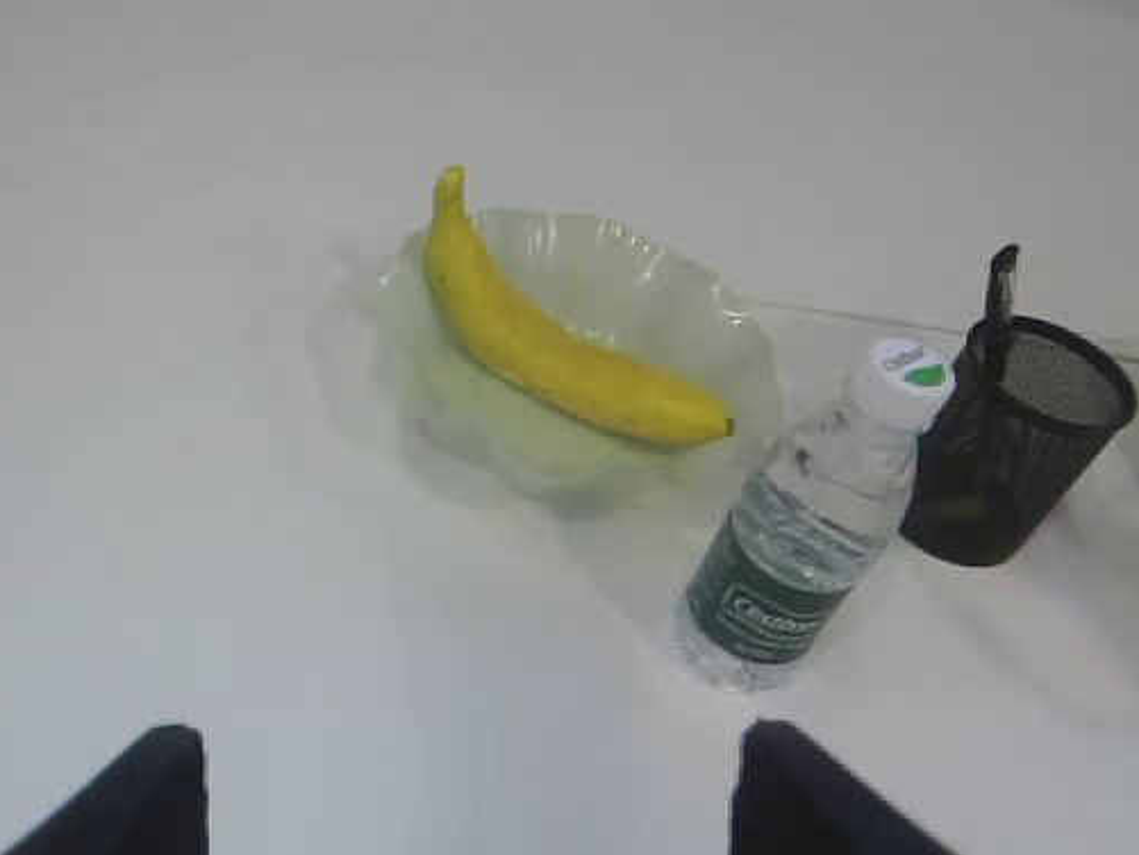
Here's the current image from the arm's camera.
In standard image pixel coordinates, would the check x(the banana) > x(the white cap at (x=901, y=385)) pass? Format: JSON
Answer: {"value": "no"}
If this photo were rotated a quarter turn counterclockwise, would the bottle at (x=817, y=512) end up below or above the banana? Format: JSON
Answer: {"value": "above"}
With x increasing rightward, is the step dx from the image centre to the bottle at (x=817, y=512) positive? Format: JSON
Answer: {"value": "yes"}
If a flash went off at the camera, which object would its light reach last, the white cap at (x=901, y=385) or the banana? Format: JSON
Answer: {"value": "the banana"}
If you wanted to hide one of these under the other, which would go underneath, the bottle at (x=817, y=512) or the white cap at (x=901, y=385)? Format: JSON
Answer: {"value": "the white cap"}
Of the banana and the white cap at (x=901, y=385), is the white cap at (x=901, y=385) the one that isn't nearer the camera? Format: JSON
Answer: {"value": "no"}
